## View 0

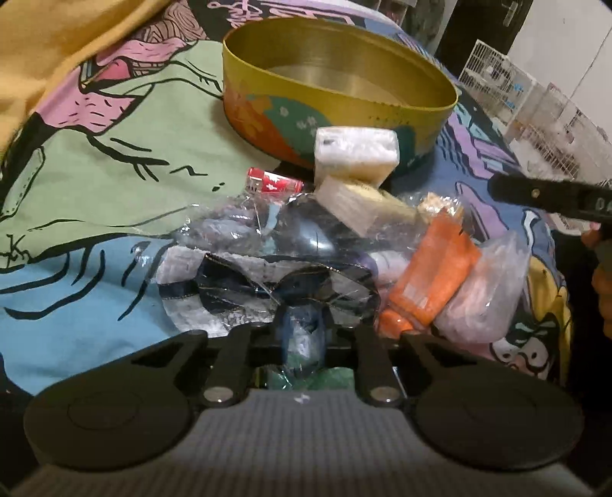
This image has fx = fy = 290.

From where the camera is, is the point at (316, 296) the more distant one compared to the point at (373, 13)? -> no
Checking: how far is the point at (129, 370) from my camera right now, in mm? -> 60 mm
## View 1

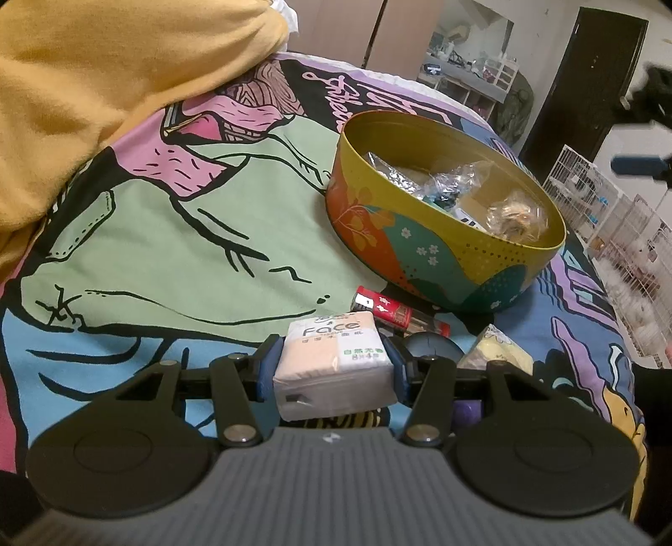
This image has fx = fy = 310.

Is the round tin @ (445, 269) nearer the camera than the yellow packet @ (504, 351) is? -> no
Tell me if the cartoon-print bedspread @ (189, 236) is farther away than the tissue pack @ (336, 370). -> yes
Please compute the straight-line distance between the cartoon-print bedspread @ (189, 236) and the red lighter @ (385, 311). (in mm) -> 169 mm
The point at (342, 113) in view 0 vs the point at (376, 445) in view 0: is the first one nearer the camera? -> no
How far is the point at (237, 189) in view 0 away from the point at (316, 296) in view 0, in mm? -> 124 mm
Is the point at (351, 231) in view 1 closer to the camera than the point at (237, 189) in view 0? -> no
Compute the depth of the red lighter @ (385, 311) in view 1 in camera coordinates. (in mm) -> 234 mm
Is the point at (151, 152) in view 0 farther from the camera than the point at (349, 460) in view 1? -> yes
